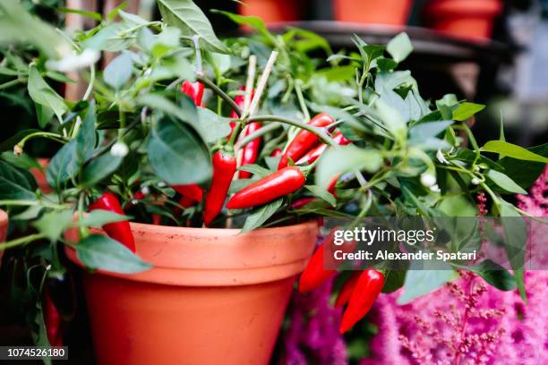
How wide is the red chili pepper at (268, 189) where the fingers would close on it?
16 millimetres
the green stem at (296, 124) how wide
3 millimetres
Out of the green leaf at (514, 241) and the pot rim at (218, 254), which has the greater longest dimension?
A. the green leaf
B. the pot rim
B
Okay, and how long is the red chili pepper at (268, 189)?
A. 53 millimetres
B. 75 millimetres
A
